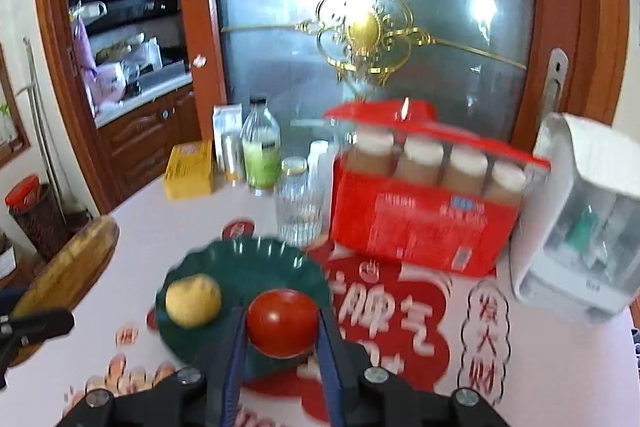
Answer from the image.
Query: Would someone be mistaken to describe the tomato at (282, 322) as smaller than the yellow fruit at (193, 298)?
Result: no
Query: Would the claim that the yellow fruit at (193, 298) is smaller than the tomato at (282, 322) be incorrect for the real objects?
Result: yes
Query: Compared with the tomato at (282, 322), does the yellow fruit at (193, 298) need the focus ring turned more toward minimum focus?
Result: no
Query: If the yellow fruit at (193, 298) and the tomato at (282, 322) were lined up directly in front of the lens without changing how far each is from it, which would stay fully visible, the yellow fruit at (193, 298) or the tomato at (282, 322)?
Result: the tomato
